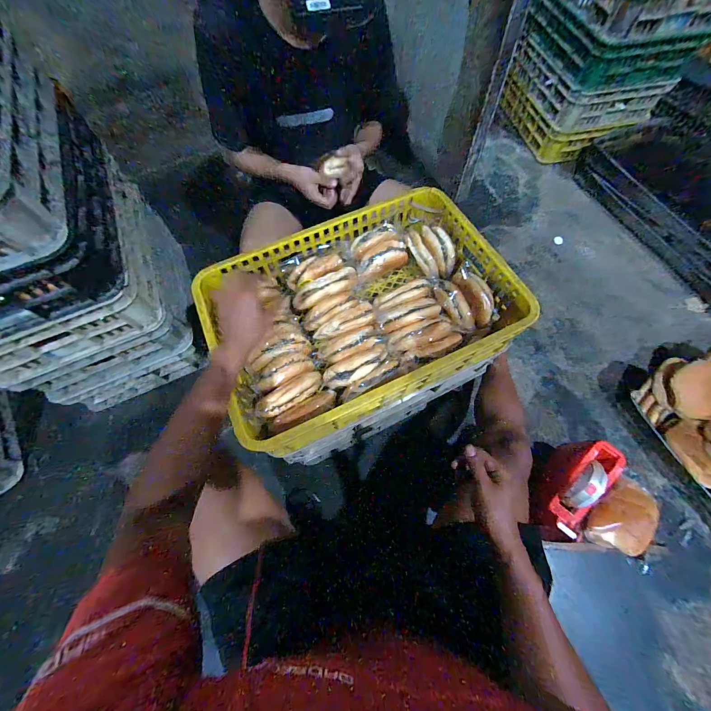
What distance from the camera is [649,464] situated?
825mm

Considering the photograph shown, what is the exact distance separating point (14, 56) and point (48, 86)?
0.065 metres

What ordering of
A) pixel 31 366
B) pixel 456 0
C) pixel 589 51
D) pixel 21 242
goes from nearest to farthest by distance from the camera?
pixel 21 242 < pixel 31 366 < pixel 456 0 < pixel 589 51

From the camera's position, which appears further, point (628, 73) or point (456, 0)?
point (628, 73)

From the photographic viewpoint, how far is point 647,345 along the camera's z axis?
0.959 metres

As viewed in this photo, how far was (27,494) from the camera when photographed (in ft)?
2.982

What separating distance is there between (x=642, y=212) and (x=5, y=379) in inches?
85.04

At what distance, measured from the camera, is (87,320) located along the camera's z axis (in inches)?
25.90

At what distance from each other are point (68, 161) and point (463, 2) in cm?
106.2

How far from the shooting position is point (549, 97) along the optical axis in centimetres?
126.5

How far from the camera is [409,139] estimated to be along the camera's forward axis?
1058 mm

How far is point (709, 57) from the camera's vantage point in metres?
1.208

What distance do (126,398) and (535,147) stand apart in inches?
77.16

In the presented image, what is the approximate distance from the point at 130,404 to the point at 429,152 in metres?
1.357

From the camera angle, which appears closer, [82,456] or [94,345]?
[94,345]

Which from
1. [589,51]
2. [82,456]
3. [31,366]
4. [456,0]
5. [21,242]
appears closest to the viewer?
[21,242]

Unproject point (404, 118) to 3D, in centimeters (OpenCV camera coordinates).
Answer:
(16.8, -80.6, 102.2)

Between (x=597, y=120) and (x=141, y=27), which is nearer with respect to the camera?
(x=141, y=27)

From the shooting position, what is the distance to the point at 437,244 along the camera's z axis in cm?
72.2

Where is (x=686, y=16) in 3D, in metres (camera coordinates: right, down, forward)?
(1.052, -1.078, 0.956)

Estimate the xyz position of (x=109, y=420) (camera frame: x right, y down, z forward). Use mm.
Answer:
(-805, 214, 987)

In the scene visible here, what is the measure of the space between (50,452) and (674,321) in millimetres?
2258

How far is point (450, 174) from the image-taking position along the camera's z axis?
110.8 centimetres
